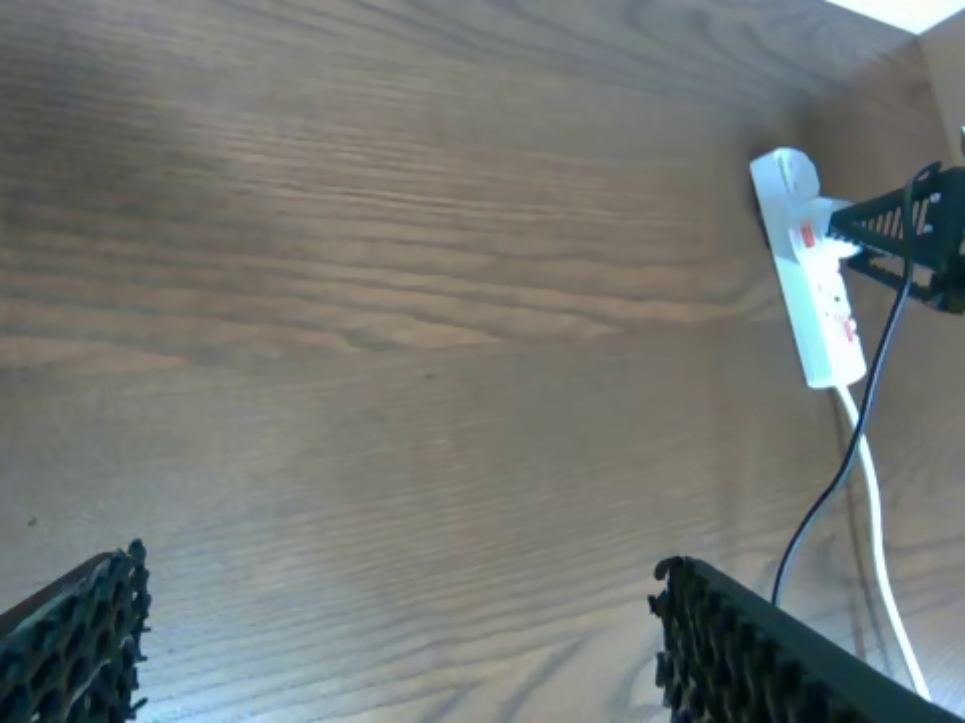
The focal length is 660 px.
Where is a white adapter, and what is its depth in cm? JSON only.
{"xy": [801, 209], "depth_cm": 53.7}
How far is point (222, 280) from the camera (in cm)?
31.8
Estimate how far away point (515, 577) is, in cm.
36.6
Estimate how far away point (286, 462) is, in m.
0.315
